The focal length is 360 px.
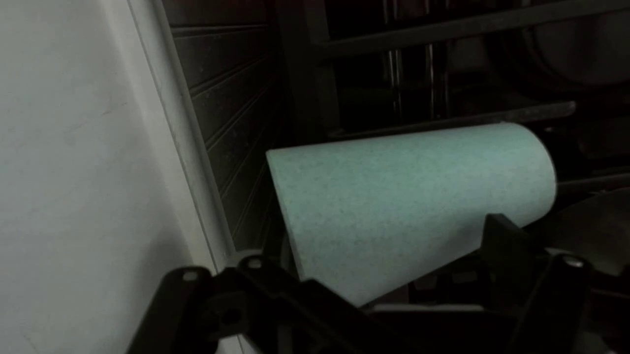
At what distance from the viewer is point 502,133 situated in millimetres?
175

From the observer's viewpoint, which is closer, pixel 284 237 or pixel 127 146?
pixel 284 237

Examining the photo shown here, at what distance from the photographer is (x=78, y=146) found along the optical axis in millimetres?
157

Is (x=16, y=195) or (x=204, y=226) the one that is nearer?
(x=16, y=195)

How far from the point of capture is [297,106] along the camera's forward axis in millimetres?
199

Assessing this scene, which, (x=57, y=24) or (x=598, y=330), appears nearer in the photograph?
(x=598, y=330)

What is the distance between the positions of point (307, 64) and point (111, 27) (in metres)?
0.106

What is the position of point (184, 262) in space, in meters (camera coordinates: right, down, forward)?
(-0.087, 0.055, 0.237)

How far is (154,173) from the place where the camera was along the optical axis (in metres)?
0.216

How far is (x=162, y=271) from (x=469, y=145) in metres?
0.180

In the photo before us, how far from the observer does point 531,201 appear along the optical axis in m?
0.168

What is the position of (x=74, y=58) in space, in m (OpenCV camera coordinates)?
(-0.109, -0.054, 0.162)

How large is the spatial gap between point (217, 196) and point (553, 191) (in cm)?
21.6

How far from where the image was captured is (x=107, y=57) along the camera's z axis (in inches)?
7.30

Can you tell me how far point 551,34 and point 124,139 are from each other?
0.806 feet

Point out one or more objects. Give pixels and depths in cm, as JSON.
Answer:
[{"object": "cup", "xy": [404, 197], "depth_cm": 14.7}]

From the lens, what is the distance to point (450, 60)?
23.2cm

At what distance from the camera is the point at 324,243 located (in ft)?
0.444
